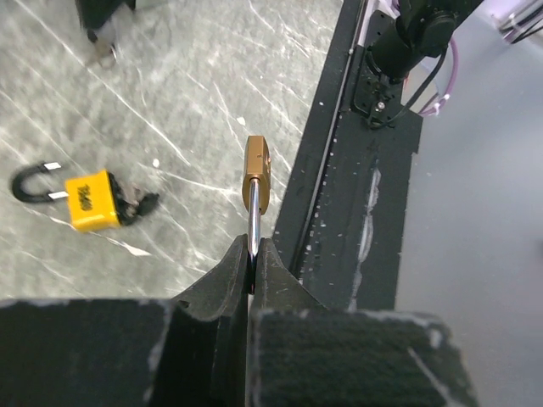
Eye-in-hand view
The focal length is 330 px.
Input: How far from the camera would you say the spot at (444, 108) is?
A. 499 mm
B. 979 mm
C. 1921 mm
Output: A
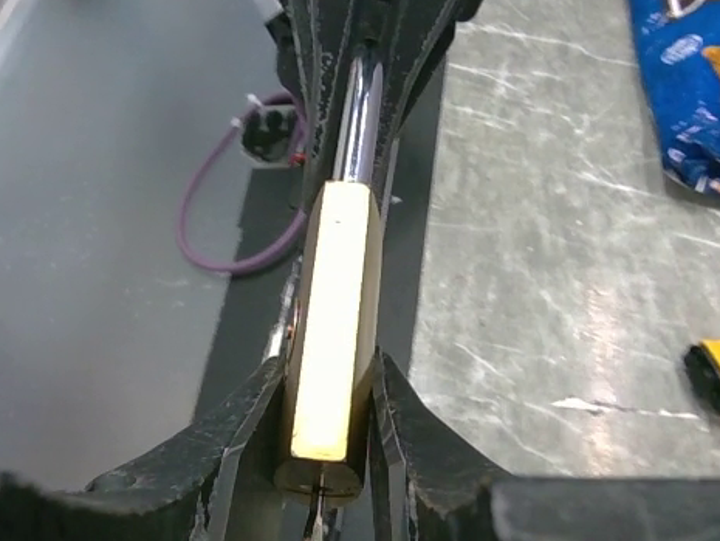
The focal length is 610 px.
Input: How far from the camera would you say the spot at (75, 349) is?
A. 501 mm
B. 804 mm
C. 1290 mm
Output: A
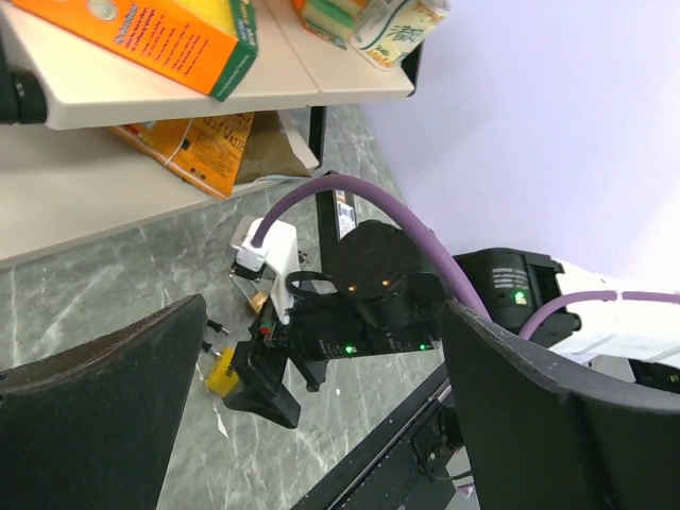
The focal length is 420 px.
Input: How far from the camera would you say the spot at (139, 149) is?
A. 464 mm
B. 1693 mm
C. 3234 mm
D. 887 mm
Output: A
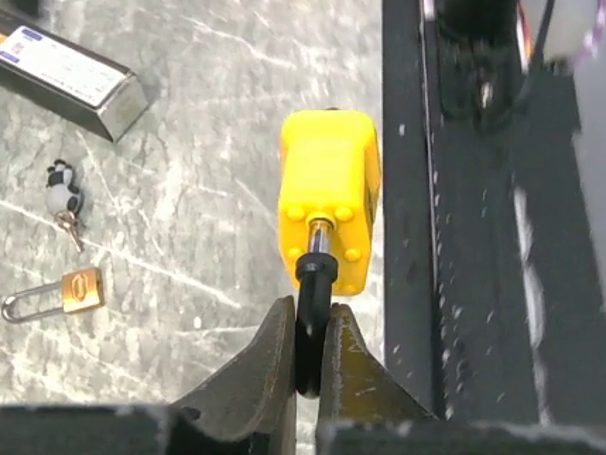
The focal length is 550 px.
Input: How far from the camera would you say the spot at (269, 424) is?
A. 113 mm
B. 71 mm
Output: B
